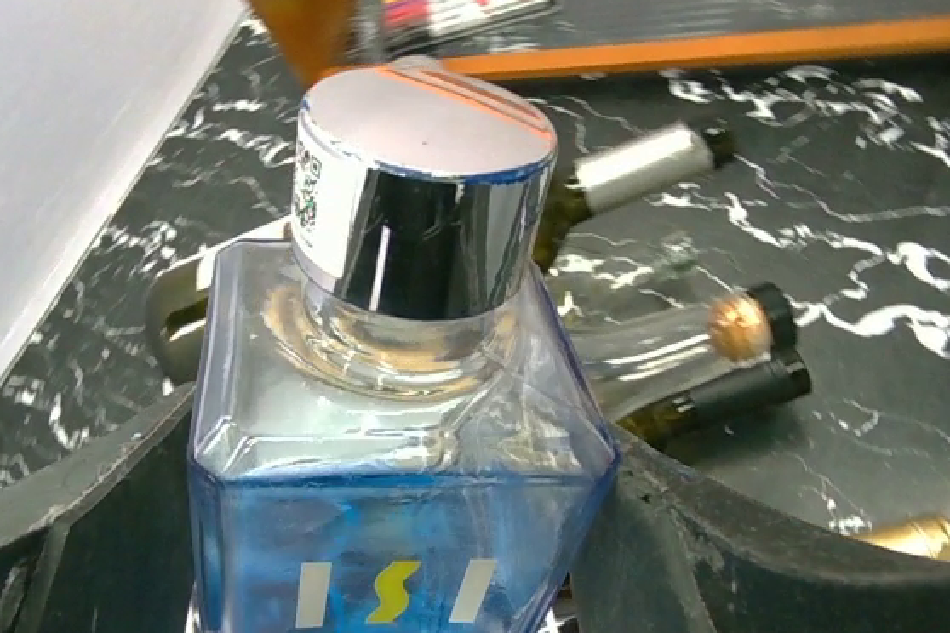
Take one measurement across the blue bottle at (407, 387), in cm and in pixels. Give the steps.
Actual size ≈ 5.6 cm
Edges: (200, 387), (584, 387)
Size in pixels = 584 − 200 = 384 px
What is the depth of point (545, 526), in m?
0.103
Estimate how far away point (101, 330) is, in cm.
62.4
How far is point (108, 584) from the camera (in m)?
0.086
